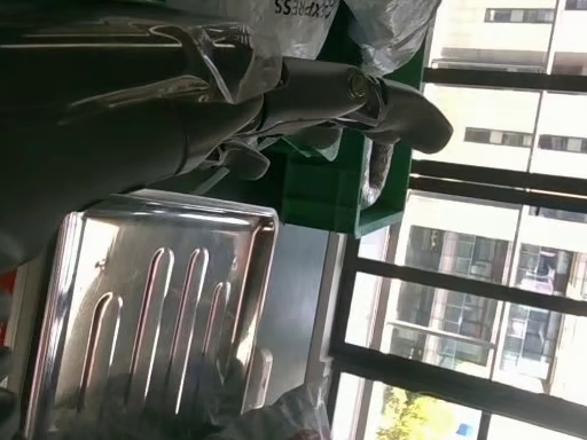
**Question:** Is the point at (322, 13) in excess of 60 centimeters from the lens?
**Answer:** No.

**Question:** how far is it the point at (137, 402) to the point at (367, 296)
Report lengths in centimeters. Tell me briefly.
**Answer:** Close to 204.6 centimeters.

**Question:** i need the depth for the point at (376, 181)
Report lengths in centimeters. Tell me briefly.
**Answer:** That's 64.0 centimeters.

**Question:** Give the depth of the point at (210, 227) relative to the camera. Report lengths in centimeters. Tell me briefly.
**Answer:** Roughly 35.4 centimeters.

**Question:** What's the range from the camera to the point at (367, 296), in centimeters? Tell me briefly.
**Answer:** Approximately 229.7 centimeters.

**Question:** How far does the point at (322, 13) sit from the point at (376, 181), in centimeters? Tell me briefly.
**Answer:** About 37.1 centimeters.

**Question:** At what distance from the camera does the point at (483, 154) appear, in centimeters? Tell me briefly.
**Answer:** Approximately 216.7 centimeters.

